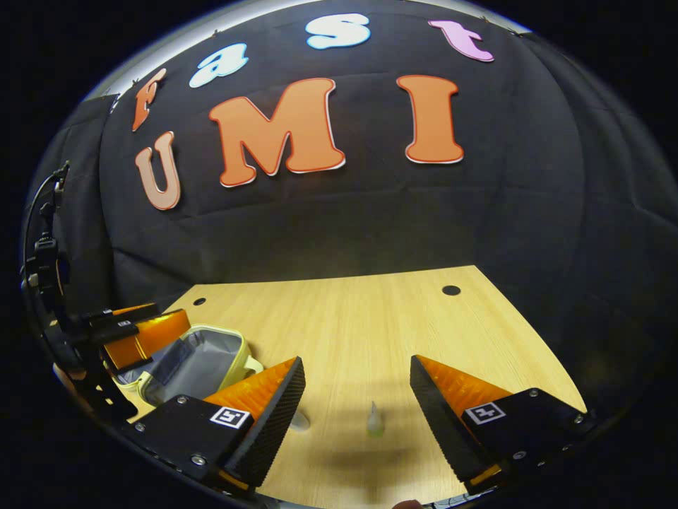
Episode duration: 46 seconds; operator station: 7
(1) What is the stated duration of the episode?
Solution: The stated duration of the episode is 46 seconds.
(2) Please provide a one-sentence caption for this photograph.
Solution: A robotic gripper is positioned over a wooden table in front of a black curtain decorated with colourful letters.
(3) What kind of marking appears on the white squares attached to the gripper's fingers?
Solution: Black-and-white square fiducial patterns
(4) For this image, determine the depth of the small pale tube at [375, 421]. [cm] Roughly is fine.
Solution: 26
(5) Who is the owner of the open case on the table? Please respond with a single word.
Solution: Unknown
